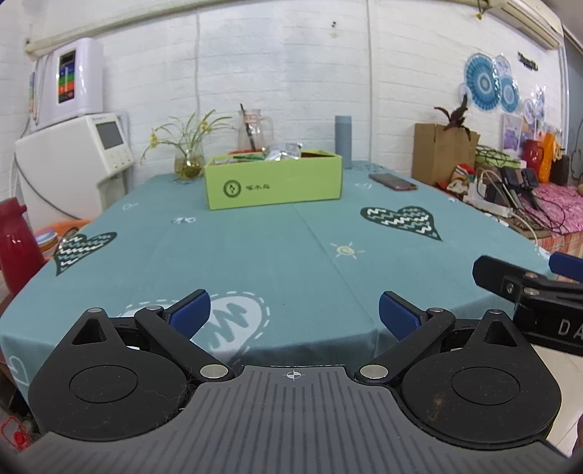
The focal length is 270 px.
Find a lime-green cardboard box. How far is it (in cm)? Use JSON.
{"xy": [273, 180], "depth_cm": 53.8}
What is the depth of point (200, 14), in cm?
74.1
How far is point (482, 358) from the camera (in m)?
0.06
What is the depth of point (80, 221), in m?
0.70
